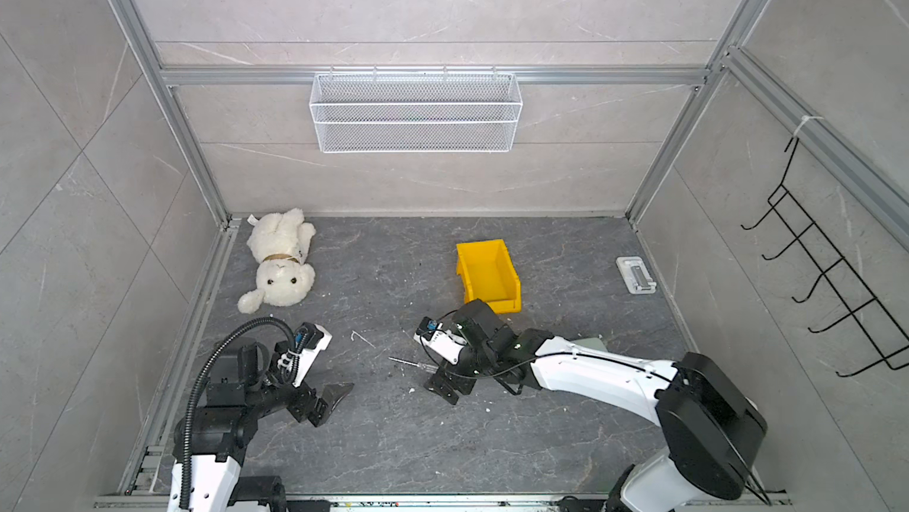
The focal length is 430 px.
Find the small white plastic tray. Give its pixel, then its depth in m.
(632, 269), 1.099 m
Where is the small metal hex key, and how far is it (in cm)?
(363, 338), 98.8 cm
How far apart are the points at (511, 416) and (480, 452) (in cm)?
10.0
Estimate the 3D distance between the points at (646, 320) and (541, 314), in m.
0.247
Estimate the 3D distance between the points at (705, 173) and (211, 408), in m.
1.105
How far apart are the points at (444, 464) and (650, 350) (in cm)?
53.2
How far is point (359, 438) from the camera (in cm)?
84.9
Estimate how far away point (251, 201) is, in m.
1.236
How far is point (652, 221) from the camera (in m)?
1.217
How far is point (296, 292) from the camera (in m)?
1.011
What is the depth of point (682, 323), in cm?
107.6
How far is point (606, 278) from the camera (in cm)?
109.9
